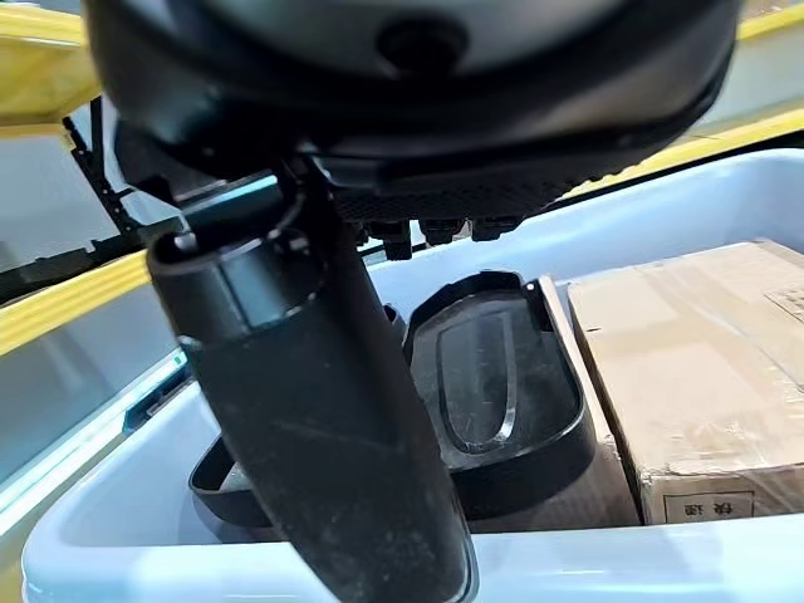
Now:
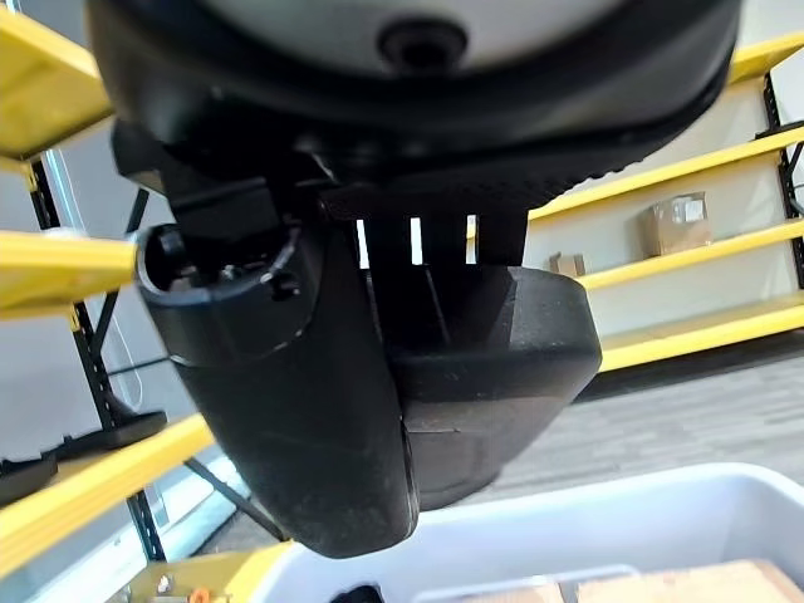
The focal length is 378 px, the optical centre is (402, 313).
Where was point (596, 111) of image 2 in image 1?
on the gripper
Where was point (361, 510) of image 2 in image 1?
on the gripper
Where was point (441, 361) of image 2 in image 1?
moved
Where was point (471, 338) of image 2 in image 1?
moved
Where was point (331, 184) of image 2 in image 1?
on the gripper
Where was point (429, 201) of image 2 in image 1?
on the gripper
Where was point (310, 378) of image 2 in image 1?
on the gripper
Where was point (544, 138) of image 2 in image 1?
on the gripper
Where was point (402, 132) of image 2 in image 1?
on the gripper
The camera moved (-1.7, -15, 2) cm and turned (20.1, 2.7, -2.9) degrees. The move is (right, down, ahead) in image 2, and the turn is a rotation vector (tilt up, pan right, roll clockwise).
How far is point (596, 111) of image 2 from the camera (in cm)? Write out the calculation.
Same point in image 1: it moves with the camera, so can't triangulate
Depth ≈ 4.9 cm
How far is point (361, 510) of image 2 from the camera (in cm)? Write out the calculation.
Same point in image 1: it moves with the camera, so can't triangulate
Depth ≈ 9.0 cm
